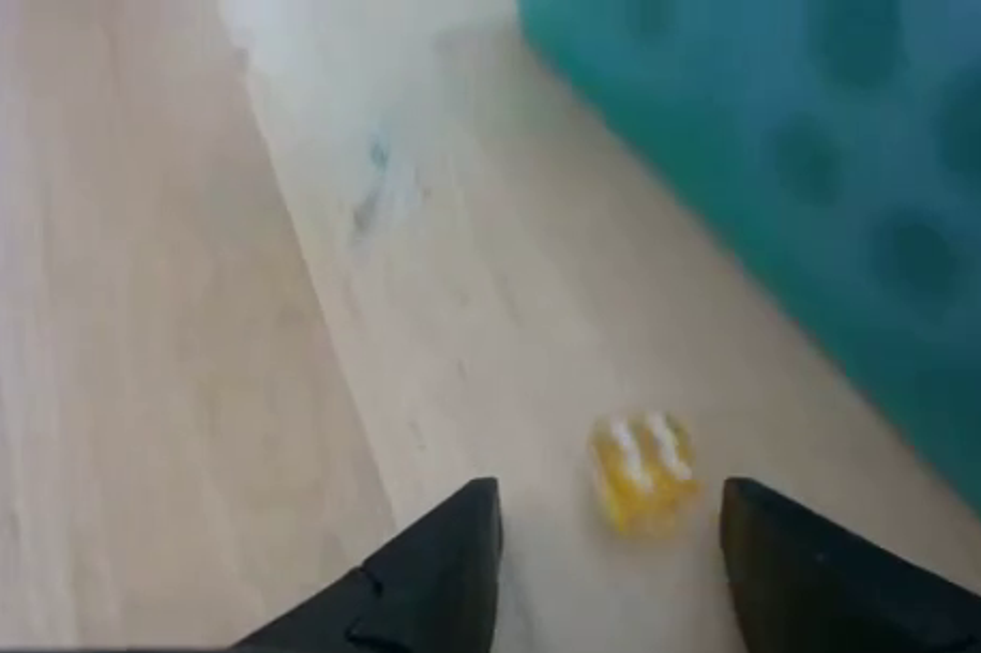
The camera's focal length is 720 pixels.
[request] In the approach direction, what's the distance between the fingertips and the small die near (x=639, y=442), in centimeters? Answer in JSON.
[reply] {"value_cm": 1.7}
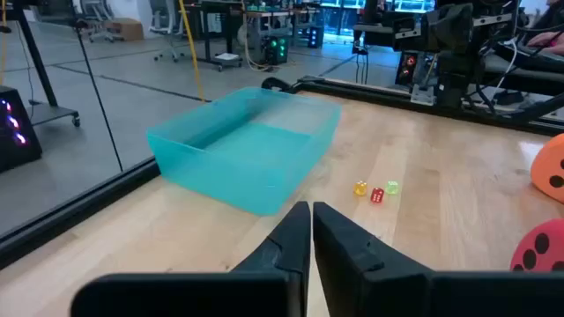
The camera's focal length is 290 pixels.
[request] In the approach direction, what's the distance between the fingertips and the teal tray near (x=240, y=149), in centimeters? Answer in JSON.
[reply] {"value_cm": 33.0}
